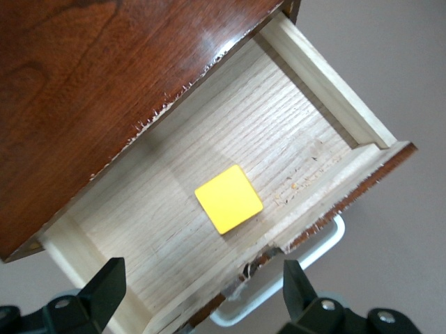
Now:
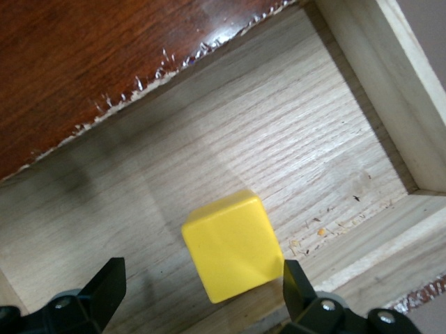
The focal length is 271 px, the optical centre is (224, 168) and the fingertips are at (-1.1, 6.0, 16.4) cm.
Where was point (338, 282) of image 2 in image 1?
[301, 212]
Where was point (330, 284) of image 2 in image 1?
[295, 214]
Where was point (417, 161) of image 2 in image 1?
[348, 125]
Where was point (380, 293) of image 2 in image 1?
[321, 210]
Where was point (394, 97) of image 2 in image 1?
[320, 86]
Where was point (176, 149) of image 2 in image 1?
[187, 147]
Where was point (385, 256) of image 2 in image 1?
[329, 190]
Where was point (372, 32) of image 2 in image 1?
[292, 49]
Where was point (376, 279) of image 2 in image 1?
[321, 204]
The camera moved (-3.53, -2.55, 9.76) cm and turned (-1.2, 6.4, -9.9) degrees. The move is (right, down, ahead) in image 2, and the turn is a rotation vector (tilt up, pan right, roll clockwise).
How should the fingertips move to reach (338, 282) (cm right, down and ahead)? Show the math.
In image 1: (301, 212)
Lens distortion: small
Without the rotation = (301, 212) rotated by (1.2, -6.4, 9.9) degrees = (261, 215)
Parallax in x = 261 − 338 = -77 px
Pixels from centre = 261 − 224 = 37 px
Depth = (focal length × move right − pixels from centre × move ahead) / parallax = (271 × (-3.53) − 37 × 9.76) / (-77) = (-956.63 − 361.12) / (-77) = -1317.75 / (-77) = 17.1 cm
Right of the camera ≈ 7.3 cm
Down from the camera ≈ 7.3 cm
From the fingertips = (right, down, depth) − fingertips = (7.3, 7.3, 17.1) − (-1.1, 6.0, 16.4) = (8.4, 1.3, 0.7) cm
Would closing now pinch that exact spot? no
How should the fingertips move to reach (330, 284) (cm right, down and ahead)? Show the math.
In image 1: (295, 214)
Lens distortion: small
Without the rotation = (295, 214) rotated by (1.2, -6.4, 9.9) degrees = (255, 216)
Parallax in x = 255 − 330 = -75 px
Pixels from centre = 255 − 224 = 31 px
Depth = (focal length × move right − pixels from centre × move ahead) / parallax = (271 × (-3.53) − 31 × 9.76) / (-75) = (-956.63 − 302.56) / (-75) = -1259.19 / (-75) = 16.8 cm
Right of the camera = (x − centre x) × depth / focal length = (330 − 224) × 16.8 / 271 = 6.6 cm
Down from the camera = (y − centre y) × depth / focal length = (284 − 168) × 16.8 / 271 = 7.2 cm
From the fingertips = (right, down, depth) − fingertips = (6.6, 7.2, 16.8) − (-1.1, 6.0, 16.4) = (7.7, 1.2, 0.4) cm
Would closing now pinch that exact spot? no
